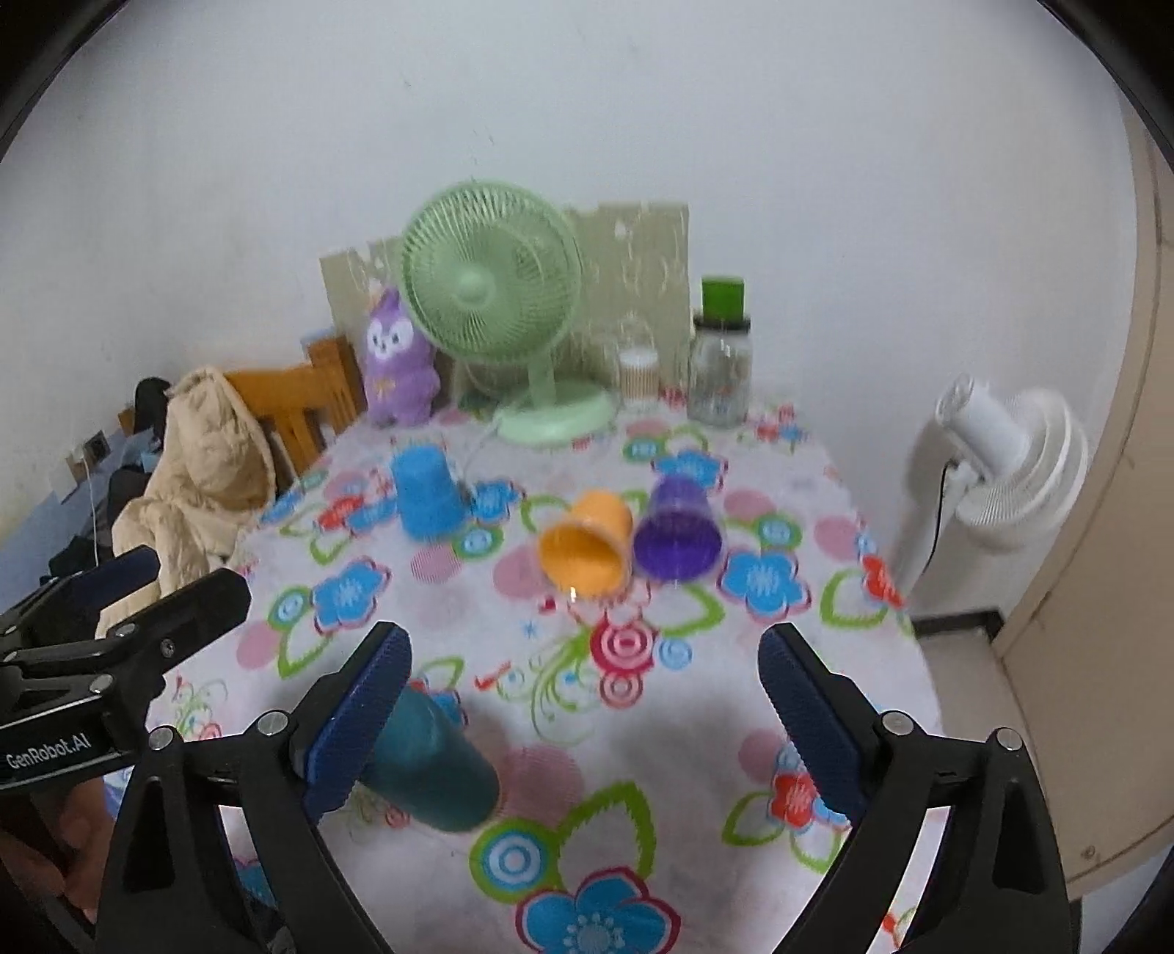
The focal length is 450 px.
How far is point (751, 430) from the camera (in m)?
0.554
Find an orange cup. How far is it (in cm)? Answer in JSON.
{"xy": [585, 555], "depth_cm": 38.8}
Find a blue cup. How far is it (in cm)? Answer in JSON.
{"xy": [434, 508], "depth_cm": 40.6}
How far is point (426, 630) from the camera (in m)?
0.342
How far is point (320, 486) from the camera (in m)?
0.541
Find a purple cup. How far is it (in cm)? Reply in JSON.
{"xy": [679, 534], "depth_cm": 40.0}
